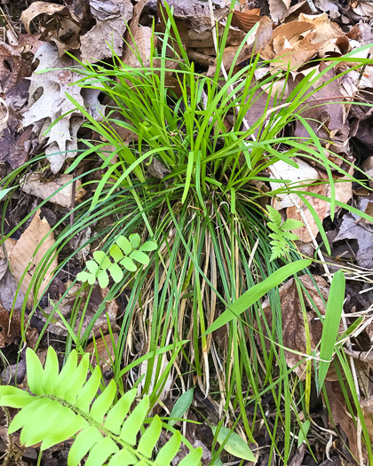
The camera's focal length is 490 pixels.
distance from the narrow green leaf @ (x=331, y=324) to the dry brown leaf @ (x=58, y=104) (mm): 410
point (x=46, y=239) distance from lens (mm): 587
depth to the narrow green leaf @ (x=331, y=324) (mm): 408
